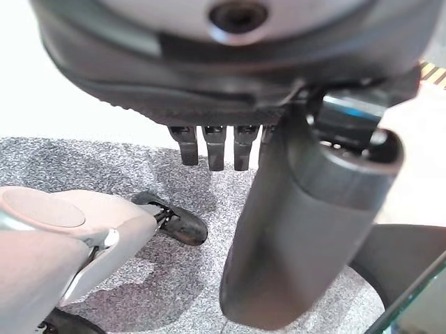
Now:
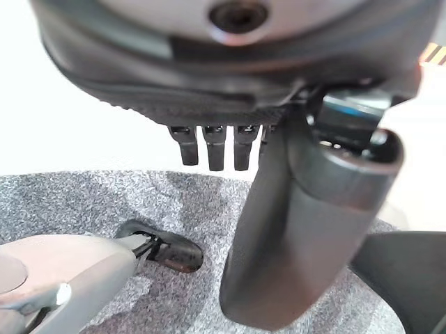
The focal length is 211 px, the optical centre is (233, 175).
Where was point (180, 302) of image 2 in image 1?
[182, 271]
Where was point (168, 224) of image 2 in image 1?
[178, 200]
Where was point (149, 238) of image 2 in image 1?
[162, 209]
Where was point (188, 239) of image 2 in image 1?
[195, 215]
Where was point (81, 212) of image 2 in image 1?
[99, 180]
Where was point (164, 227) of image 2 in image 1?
[174, 202]
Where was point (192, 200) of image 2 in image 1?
[202, 180]
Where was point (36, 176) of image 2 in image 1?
[58, 141]
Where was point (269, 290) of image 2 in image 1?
on the gripper
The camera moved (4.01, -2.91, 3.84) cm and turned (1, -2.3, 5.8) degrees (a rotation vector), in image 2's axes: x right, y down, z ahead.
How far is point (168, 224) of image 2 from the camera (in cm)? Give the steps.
In image 1: (178, 200)
Lens distortion: small
Without the rotation = (178, 200) rotated by (-1, 2.3, -5.8) degrees = (190, 208)
Parallax in x = 190 - 168 = 22 px
Pixels from centre = 190 - 233 = -43 px
Depth = (focal length * move right - pixels from centre * move ahead) / parallax = (211 * 4.01 - (-43) * 3.84) / 22 = (846.11 - (-165.12)) / 22 = 1011.23 / 22 = 46.0 cm
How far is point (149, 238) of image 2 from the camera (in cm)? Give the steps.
In image 1: (162, 209)
Lens distortion: small
Without the rotation = (162, 209) rotated by (-1, 2.3, -5.8) degrees = (175, 219)
Parallax in x = 175 - 149 = 26 px
Pixels from centre = 175 - 233 = -58 px
Depth = (focal length * move right - pixels from centre * move ahead) / parallax = (211 * 4.01 - (-58) * 3.84) / 26 = (846.11 - (-222.72)) / 26 = 1068.83 / 26 = 41.1 cm
